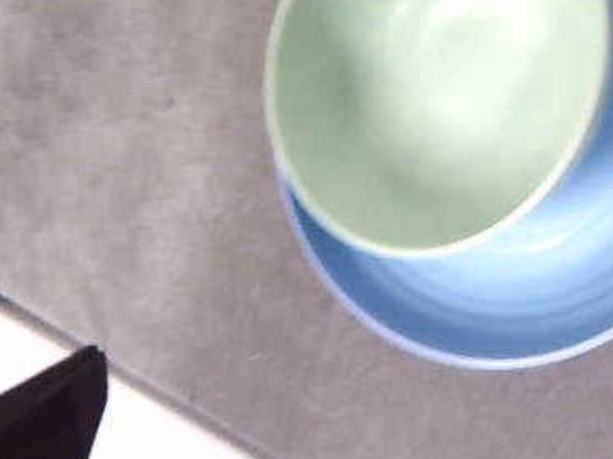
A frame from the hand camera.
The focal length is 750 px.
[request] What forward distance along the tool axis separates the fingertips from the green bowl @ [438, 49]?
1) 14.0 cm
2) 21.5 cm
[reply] 2
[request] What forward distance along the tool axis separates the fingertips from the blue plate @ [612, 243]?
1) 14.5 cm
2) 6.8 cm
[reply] 1
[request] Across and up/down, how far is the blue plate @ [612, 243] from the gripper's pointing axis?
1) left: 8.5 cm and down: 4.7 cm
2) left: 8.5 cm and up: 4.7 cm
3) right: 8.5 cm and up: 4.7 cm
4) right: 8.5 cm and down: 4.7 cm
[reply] 4
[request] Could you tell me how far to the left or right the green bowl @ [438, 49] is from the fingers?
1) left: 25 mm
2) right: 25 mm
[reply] 2
